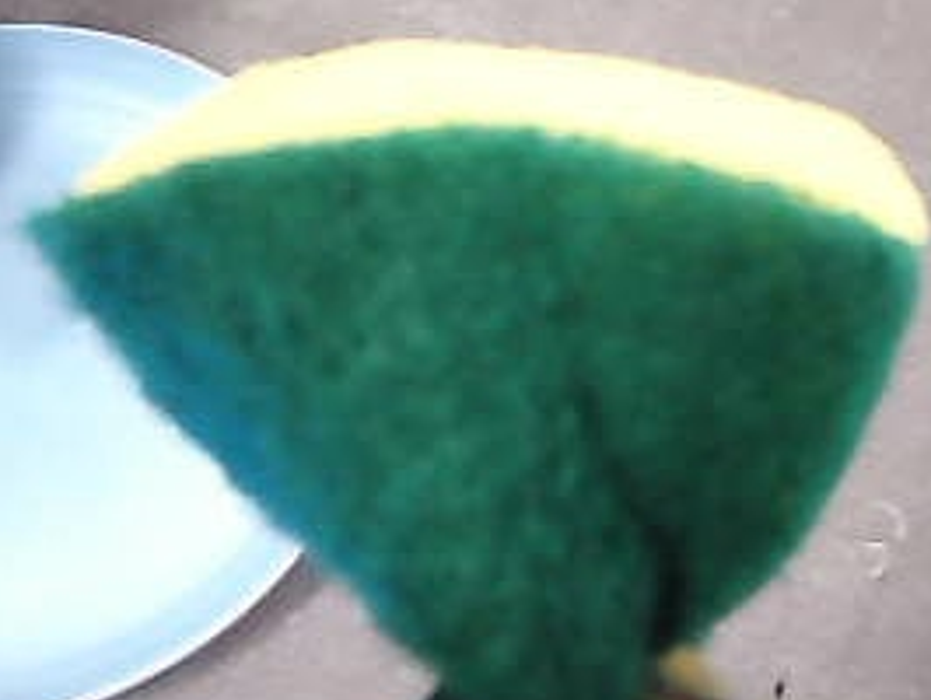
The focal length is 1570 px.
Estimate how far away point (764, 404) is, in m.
0.104
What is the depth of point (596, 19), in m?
0.516
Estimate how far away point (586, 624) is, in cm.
10.2
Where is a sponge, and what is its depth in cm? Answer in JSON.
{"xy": [533, 323], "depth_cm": 9.9}
